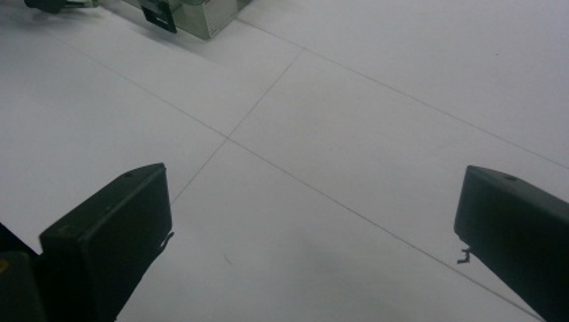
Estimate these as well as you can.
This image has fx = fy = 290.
depth reading for the surface at x=422, y=106 (cm): 20
the surface at x=380, y=108 z distance from camera (cm): 19
closer one (the surface at x=244, y=269, the surface at x=281, y=79): surface at x=244, y=269
farther from camera (the surface at x=450, y=187 vs the surface at x=279, y=89): surface at x=279, y=89
the surface at x=279, y=89 → the surface at x=380, y=108 length (cm): 7
distance the surface at x=422, y=106 to the surface at x=450, y=187 (cm): 6
the surface at x=94, y=19 camera distance (cm): 23
